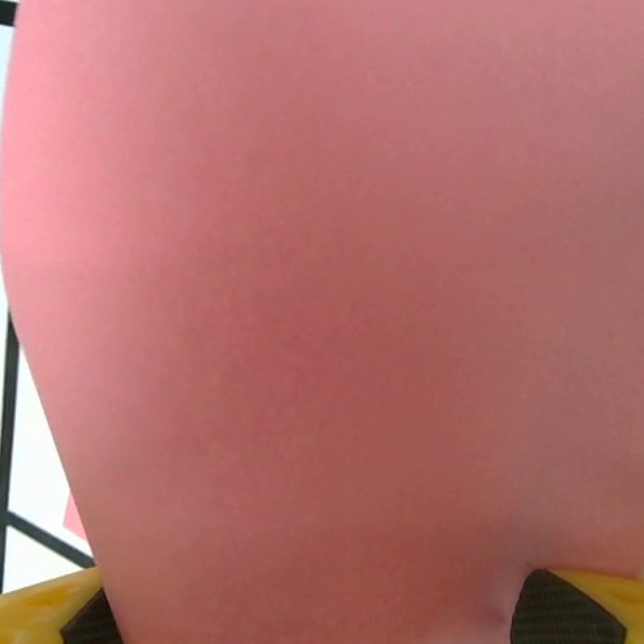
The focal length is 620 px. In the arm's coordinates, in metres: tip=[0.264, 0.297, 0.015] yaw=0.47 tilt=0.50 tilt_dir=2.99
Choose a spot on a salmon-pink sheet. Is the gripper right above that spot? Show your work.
Salmon-pink sheet: at (408, 291)
Going straight down, the gripper lands at: (339, 595)
Offset right in the image ≈ 0.010 m
Offset up in the image ≈ 0.046 m
Image right, in the arm's axes = (cos(yaw), sin(yaw)) = (cos(0.47), sin(0.47)) = (0.892, 0.453)
Image up, in the arm's axes = (-sin(yaw), cos(yaw)) = (-0.453, 0.892)
Move = offset right × image right + offset up × image up = 0.010 × (0.892, 0.453) + 0.046 × (-0.453, 0.892) = (-0.012, 0.046) m
Target = tip + move = (0.264, 0.297) + (-0.012, 0.046) = (0.252, 0.343) m
Distance to move = √((-0.012)² + 0.046²) = 0.048 m
Lined up (within 0.02 m)? 0.048 ≥ 0.02, so no
